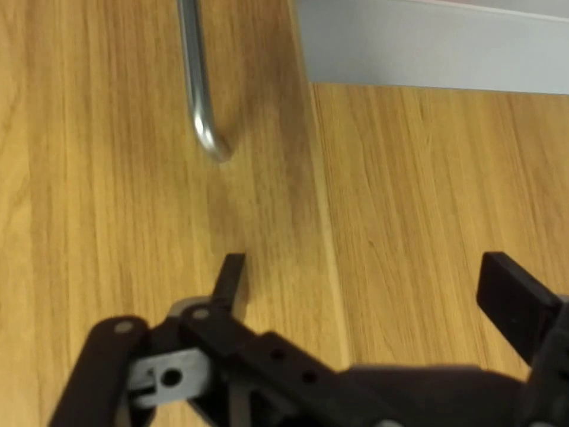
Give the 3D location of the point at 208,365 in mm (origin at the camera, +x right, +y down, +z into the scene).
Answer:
(-20, 40, 113)

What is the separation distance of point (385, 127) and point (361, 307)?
0.603 ft

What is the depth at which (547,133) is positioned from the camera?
0.531 metres

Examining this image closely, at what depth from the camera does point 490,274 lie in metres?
0.153

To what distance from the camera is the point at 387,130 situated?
44.6cm

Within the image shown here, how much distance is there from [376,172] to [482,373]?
1.135 feet

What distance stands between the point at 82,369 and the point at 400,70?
0.965 metres

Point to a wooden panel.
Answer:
[463, 201]

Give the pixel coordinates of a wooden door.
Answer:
(41,196)

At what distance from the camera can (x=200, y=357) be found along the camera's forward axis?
11.1 centimetres

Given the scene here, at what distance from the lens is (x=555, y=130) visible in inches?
21.14

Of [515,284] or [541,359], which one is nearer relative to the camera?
[541,359]

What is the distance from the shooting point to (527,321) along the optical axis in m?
0.131

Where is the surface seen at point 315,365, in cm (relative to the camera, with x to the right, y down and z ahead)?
(0.6, 3.1, 8.8)

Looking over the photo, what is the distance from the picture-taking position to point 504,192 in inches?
19.12

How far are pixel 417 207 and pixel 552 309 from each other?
1.057 feet

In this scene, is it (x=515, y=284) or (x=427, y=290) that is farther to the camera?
(x=427, y=290)

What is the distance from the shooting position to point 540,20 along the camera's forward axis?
1122mm

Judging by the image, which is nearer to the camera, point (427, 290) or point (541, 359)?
point (541, 359)

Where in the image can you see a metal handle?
(195, 77)
